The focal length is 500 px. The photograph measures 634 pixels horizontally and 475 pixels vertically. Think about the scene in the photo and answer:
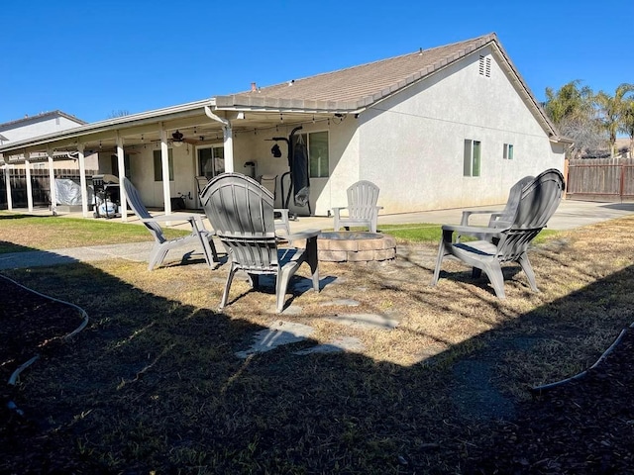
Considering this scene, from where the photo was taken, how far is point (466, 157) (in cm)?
1667

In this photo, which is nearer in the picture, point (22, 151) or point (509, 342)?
point (509, 342)

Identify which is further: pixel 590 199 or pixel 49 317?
pixel 590 199

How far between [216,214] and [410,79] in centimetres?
1071

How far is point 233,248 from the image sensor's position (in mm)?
4305

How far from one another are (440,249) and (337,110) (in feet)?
23.7

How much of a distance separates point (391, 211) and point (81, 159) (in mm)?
9467

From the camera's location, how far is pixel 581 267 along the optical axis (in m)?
5.99

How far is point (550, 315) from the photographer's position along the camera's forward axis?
13.3ft

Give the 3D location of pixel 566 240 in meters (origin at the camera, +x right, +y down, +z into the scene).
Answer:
(4.16, 0.06, 8.35)

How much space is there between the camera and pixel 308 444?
2.16m

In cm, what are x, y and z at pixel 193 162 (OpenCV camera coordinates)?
(-430, -261, 1744)

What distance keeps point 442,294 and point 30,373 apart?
3.42 metres

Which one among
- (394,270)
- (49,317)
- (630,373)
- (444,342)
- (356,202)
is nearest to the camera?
(630,373)

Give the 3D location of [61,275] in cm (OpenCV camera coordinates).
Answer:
(-295, 44, 577)

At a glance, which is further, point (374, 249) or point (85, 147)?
point (85, 147)

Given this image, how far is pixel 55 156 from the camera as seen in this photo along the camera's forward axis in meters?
20.3

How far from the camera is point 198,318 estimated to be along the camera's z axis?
4031mm

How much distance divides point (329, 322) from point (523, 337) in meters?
1.42

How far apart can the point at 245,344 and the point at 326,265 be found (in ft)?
9.93

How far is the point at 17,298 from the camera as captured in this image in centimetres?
466

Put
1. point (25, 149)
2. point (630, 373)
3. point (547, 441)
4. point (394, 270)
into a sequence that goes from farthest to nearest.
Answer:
point (25, 149), point (394, 270), point (630, 373), point (547, 441)

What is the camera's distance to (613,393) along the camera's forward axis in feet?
8.30
